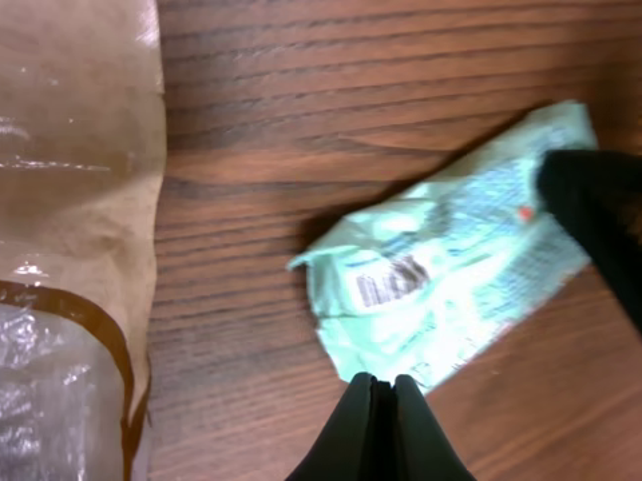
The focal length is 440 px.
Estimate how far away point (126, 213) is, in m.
0.120
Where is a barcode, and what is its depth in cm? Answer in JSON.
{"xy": [392, 279], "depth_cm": 14.4}
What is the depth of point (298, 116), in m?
0.137
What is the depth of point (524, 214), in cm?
16.1
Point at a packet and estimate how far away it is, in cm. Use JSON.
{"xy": [442, 254], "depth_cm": 15.0}
